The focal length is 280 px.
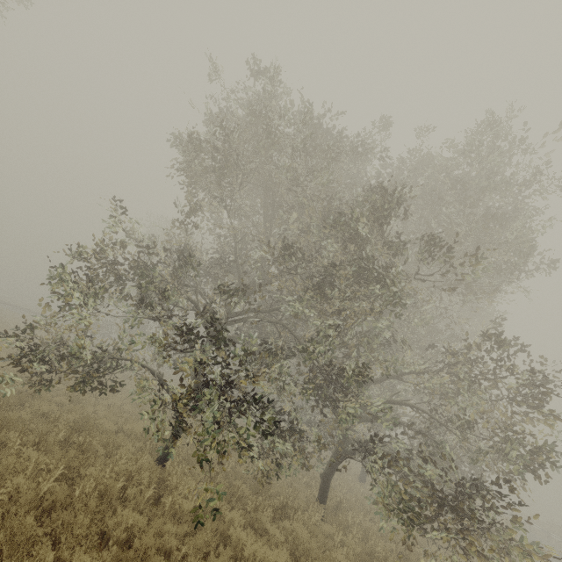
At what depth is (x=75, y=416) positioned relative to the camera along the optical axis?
927cm

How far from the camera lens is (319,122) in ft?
34.6

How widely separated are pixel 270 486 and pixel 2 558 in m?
7.78

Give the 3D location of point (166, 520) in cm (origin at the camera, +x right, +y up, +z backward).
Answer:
(-263, -550, -646)

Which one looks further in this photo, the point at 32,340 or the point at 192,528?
the point at 32,340

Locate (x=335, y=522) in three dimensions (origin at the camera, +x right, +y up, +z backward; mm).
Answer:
(1881, -8428, -9789)

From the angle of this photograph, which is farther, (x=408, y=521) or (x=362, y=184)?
(x=362, y=184)

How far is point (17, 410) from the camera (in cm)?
877

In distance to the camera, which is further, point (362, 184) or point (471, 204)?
point (362, 184)

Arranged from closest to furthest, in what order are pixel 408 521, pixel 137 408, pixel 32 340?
1. pixel 408 521
2. pixel 32 340
3. pixel 137 408

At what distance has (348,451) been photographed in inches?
416

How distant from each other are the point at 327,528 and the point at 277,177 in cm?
1195

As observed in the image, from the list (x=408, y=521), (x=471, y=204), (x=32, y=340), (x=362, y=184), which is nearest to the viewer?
(x=408, y=521)

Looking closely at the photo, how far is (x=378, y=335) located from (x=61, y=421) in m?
10.8

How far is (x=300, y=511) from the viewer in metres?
8.95

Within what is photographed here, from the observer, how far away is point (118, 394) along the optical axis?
15.6 metres

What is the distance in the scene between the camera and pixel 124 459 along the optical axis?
7.83 metres

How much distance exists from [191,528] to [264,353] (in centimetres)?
447

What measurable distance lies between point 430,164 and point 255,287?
9.27m

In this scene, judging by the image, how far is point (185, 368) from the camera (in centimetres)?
596

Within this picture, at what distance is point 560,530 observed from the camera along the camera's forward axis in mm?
27812

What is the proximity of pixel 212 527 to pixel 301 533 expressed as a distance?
2.91 m
